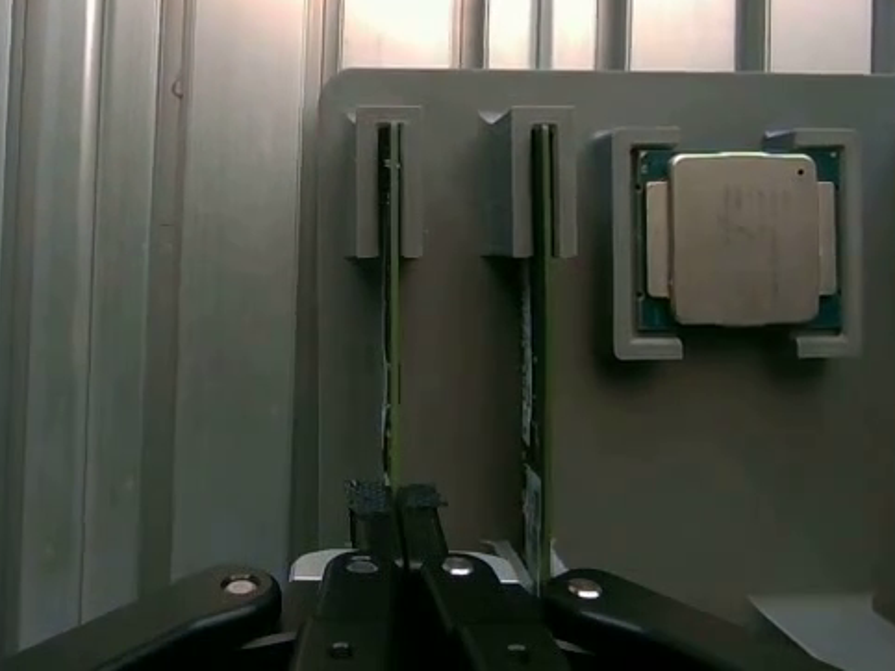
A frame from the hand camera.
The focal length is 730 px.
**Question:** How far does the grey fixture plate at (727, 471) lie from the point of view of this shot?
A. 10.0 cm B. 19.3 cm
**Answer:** B

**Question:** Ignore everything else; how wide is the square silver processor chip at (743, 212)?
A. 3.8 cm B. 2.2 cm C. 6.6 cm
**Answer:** A

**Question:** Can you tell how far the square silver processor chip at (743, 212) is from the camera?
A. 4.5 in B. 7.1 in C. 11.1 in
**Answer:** B

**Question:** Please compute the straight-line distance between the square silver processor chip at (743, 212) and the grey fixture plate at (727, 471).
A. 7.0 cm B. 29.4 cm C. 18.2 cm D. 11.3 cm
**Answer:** A

